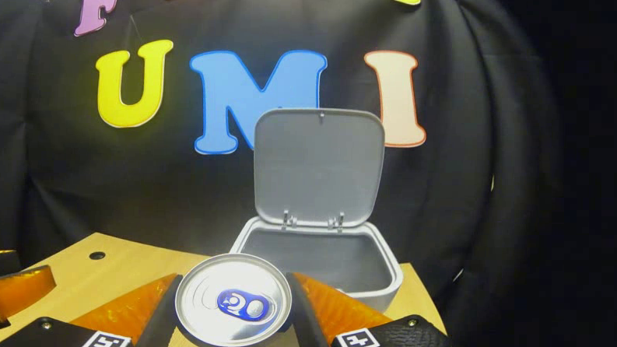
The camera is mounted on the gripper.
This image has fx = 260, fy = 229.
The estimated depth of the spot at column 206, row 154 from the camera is 60 cm.
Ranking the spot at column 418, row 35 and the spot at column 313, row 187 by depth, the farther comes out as the spot at column 418, row 35.
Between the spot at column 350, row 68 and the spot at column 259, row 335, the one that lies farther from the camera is the spot at column 350, row 68.
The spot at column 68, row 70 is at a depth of 46 cm.
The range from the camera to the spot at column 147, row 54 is 52 cm.
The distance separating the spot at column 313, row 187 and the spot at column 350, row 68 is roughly 40 cm.
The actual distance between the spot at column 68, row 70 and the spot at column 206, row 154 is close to 63 cm.
